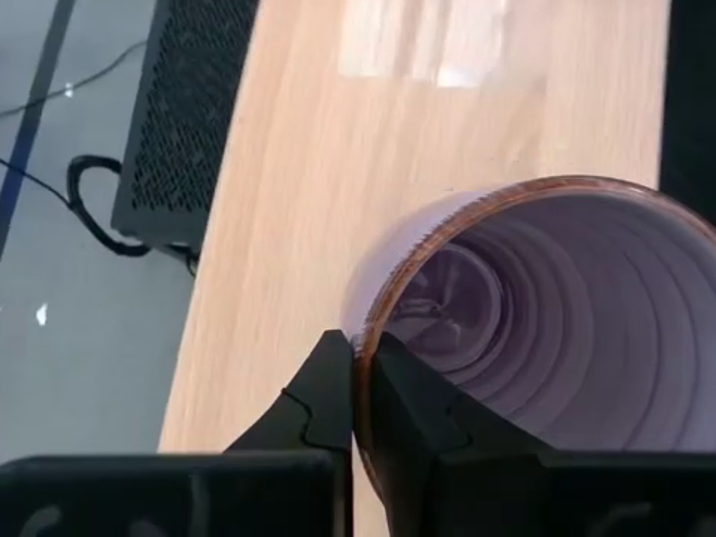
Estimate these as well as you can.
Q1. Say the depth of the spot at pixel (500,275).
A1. 15.9 cm

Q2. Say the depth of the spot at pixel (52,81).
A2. 147.9 cm

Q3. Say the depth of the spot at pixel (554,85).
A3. 23.5 cm

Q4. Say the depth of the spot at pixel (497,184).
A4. 22.7 cm

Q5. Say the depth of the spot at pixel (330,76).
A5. 24.7 cm

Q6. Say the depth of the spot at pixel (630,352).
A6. 13.4 cm

